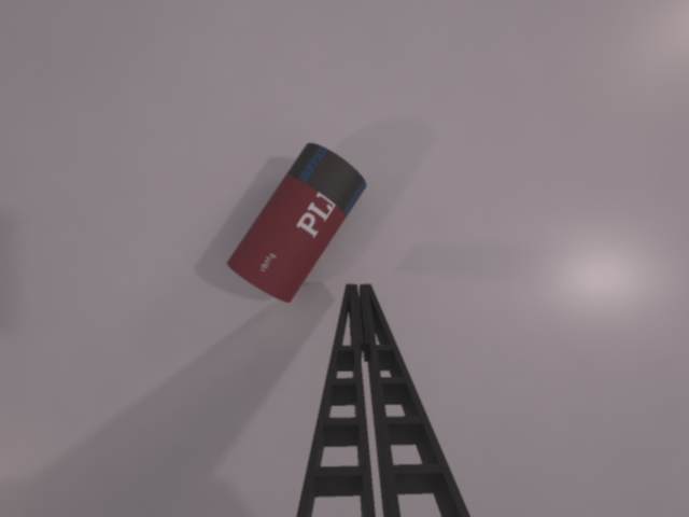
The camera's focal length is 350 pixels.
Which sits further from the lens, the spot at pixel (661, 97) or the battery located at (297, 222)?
The spot at pixel (661, 97)

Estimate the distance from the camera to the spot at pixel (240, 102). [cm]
14.0 centimetres

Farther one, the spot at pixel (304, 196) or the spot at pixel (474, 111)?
The spot at pixel (474, 111)

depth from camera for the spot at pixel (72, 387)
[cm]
13.3 centimetres

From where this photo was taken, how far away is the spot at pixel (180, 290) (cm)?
13.6 centimetres

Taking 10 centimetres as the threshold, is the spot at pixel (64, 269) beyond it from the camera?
Yes

